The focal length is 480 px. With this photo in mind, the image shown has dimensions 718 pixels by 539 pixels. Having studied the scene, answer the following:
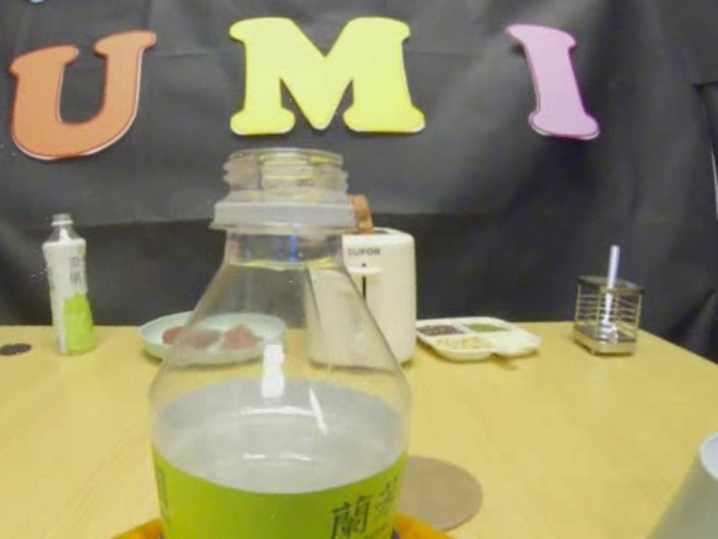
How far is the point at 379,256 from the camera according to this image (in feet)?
1.670

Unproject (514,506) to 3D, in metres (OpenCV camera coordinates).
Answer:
(0.105, 0.162, 0.254)

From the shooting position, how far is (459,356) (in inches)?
21.69

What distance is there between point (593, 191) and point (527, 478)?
2.341 feet

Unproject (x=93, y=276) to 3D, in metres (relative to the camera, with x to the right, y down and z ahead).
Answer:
(-0.452, 0.004, 0.739)

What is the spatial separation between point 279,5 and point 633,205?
79.0 centimetres

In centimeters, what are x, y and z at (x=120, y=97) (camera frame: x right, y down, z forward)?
(-40.5, -37.2, 73.8)

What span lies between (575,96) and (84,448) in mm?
989

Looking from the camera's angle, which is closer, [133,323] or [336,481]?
[336,481]

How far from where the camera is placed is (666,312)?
2.821 feet

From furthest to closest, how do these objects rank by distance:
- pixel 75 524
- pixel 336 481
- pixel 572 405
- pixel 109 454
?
pixel 572 405 > pixel 109 454 > pixel 75 524 > pixel 336 481

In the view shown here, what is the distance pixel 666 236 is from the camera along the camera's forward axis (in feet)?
2.778

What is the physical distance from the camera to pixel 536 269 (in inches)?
32.39

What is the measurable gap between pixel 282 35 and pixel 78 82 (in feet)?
1.276

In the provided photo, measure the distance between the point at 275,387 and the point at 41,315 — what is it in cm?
84.5

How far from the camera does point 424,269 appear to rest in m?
0.800

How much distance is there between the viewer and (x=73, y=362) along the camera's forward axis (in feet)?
1.693

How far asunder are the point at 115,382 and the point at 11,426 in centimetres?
14.1

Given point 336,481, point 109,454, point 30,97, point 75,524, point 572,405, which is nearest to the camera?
point 336,481

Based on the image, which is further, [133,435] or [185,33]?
[185,33]

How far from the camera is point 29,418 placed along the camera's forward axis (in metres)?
0.338

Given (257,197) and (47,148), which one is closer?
(257,197)

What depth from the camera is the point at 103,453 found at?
29.9cm
